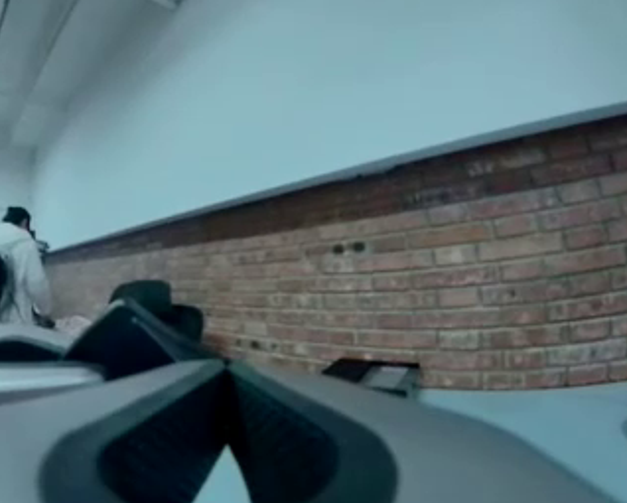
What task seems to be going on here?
It isn't clear what the task is, as the gripper doesn't appear to be holding anything.
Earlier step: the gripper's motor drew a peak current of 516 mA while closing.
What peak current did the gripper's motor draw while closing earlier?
516 mA
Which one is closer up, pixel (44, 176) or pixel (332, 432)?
It's pixel (332, 432).
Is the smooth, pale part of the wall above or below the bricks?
Above
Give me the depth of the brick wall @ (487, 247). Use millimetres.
Looks like 793 mm.
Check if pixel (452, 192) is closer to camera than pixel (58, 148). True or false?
true
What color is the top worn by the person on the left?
The person's top is white or very light grey.
